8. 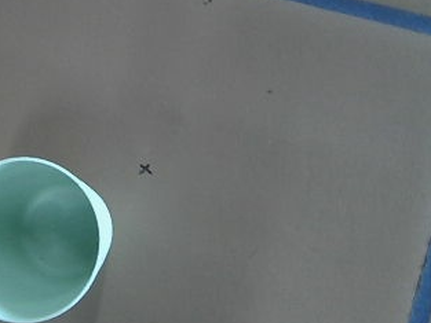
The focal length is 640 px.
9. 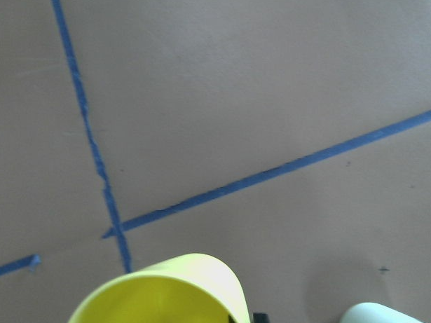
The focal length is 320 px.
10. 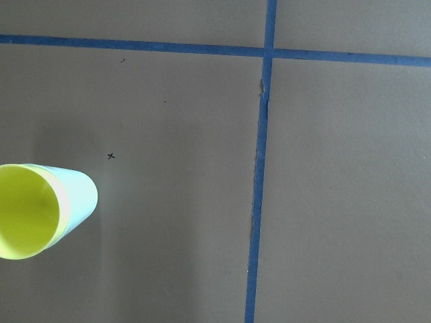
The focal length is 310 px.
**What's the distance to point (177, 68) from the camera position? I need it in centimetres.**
roughly 34.2 cm

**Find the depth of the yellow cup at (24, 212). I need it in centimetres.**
roughly 30.2 cm

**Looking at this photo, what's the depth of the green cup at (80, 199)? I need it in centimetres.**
roughly 28.8 cm

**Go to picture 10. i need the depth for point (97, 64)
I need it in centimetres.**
roughly 34.5 cm

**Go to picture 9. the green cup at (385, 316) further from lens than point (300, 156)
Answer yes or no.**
no

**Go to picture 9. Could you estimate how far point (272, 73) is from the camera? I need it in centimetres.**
roughly 34.3 cm

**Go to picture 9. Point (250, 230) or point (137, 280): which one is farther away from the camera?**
point (250, 230)

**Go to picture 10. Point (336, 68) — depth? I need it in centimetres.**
roughly 33.8 cm

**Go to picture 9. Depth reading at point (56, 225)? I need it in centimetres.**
roughly 34.4 cm

